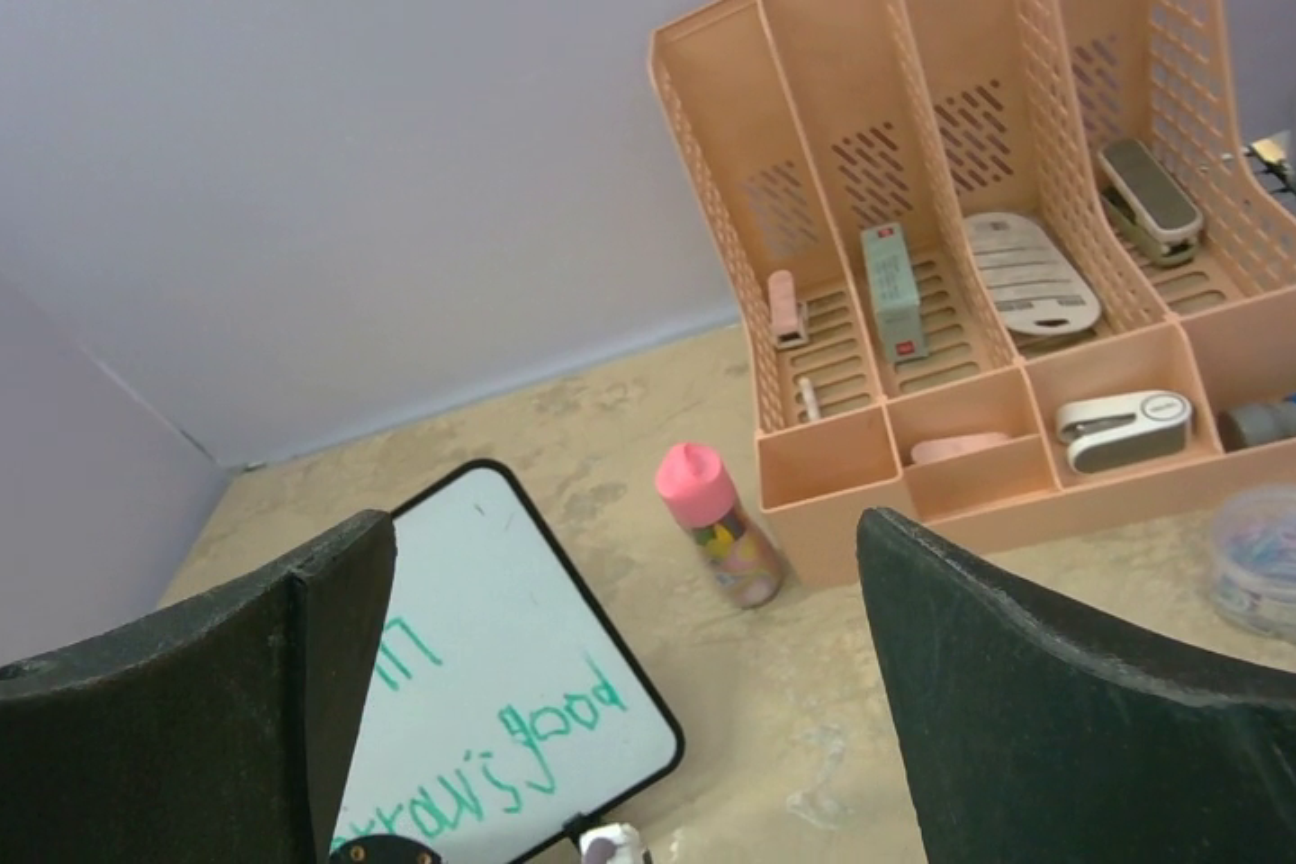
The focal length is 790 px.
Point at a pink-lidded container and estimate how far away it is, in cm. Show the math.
Location: (695, 486)
Opposite edges: (695, 539), (744, 508)
Apparent span = sqrt((744 - 695)^2 + (539 - 508)^2) = 58 px
Physical span ≈ 3.5 cm
Distance from the camera = focal length * physical span / apparent span = 790 * 3.5 / 58 = 47.7 cm
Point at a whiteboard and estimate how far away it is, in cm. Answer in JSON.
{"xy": [521, 729], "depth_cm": 44.3}
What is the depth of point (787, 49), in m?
0.574
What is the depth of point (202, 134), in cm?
70.1
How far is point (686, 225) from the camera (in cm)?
71.2
